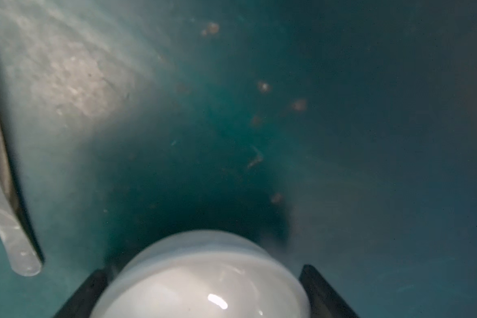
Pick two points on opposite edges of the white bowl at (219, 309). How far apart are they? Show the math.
True size ≈ 6.3 cm
Edges: (93, 309), (309, 309)
Apparent size = 309 − 93 = 216 px
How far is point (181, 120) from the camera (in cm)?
8.2
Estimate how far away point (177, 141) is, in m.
0.084
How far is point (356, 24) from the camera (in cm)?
7.6
